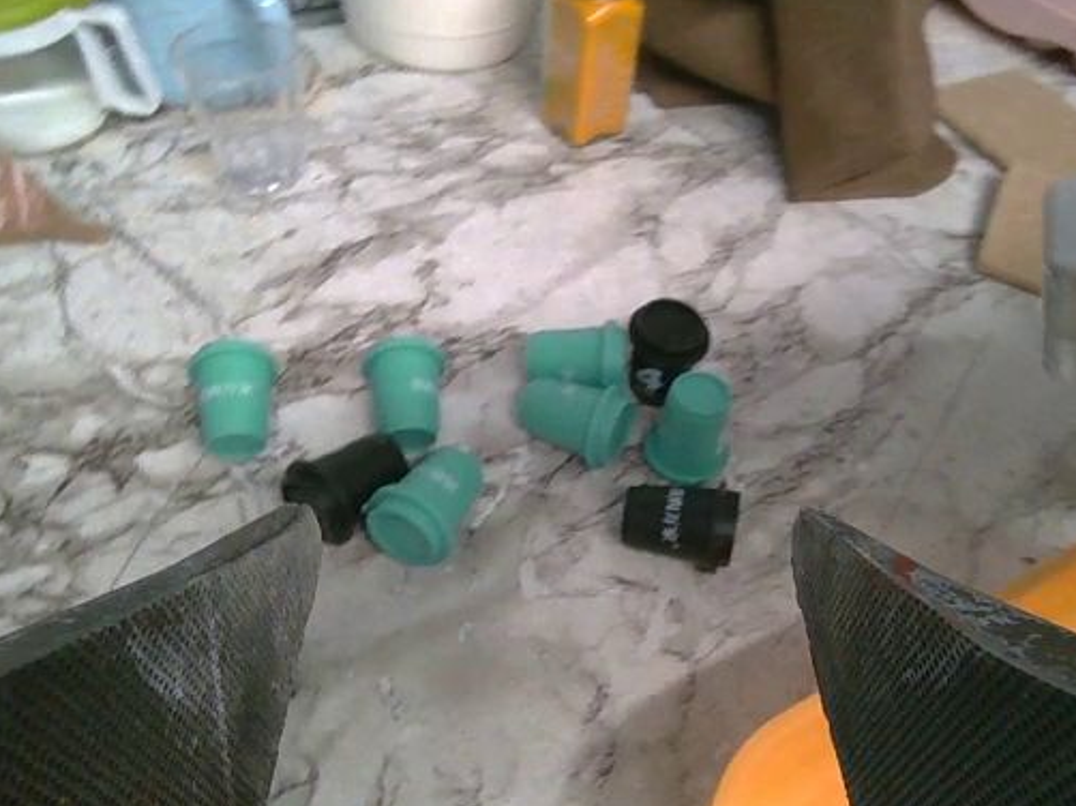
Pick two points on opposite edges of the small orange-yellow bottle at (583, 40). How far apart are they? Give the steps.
True span: about 5.1 cm
Endpoints: (547, 38), (636, 43)
Span in the image = sqrt((636 - 547)^2 + (43 - 38)^2) = 89 px
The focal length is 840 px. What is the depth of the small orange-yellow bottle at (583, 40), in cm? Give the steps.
Depth = focal length * true span / span in the image = 840 * 5.1 / 89 = 48.1 cm
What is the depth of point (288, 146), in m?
0.450
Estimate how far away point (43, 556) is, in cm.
31.5
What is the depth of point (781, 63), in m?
0.475
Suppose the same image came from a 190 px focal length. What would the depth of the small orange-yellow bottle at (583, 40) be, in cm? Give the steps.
Depth = focal length * true span / span in the image = 190 * 5.1 / 89 = 10.9 cm
